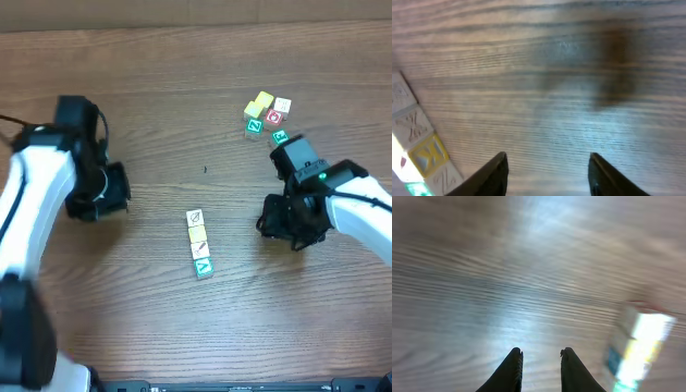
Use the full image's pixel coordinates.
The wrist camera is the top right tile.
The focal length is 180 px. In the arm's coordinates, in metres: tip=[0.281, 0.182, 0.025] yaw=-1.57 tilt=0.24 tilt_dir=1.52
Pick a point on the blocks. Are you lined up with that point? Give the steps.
Blocks: at (412, 142)
Going straight down, the gripper lands at: (559, 126)
Gap right in the image ≈ -0.120 m
Gap up in the image ≈ -0.024 m
Image right, in the arm's axes = (cos(yaw), sin(yaw)) = (cos(-1.57), sin(-1.57)) = (0.001, -1.000)
Image up, in the arm's axes = (-sin(yaw), cos(yaw)) = (1.000, 0.001)
Move = gap right · image right + gap up · image up = -0.120 · (0.001, -1.000) + (-0.024) · (1.000, 0.001) = (-0.024, 0.120) m
Goal = tip + move = (0.281, 0.182) + (-0.024, 0.120) = (0.257, 0.302) m
Distance to move = √((-0.024)² + 0.120²) = 0.122 m
Lined up (within 0.02 m)? 0.122 ≥ 0.02, so no
